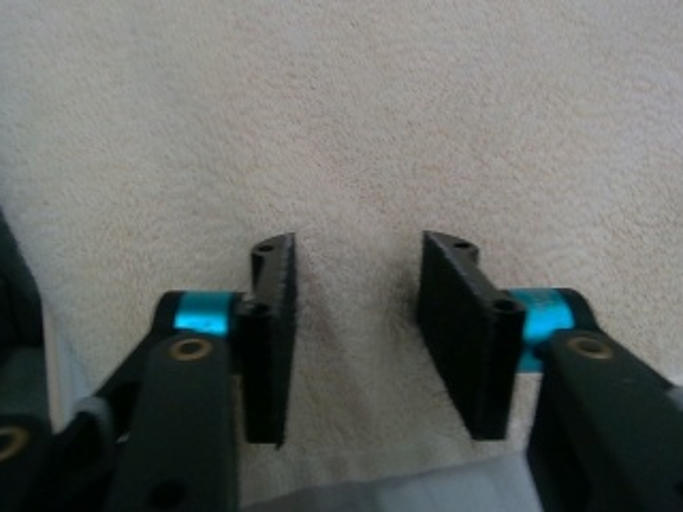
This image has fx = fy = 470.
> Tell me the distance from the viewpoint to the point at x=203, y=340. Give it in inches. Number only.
2.7
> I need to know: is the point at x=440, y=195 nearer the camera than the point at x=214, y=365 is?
No
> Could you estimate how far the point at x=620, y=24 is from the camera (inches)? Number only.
7.0
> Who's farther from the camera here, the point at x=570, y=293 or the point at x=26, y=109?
point at x=26, y=109
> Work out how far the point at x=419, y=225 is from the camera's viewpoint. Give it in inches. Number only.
5.5
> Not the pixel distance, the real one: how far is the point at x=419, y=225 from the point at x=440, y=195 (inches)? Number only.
0.5
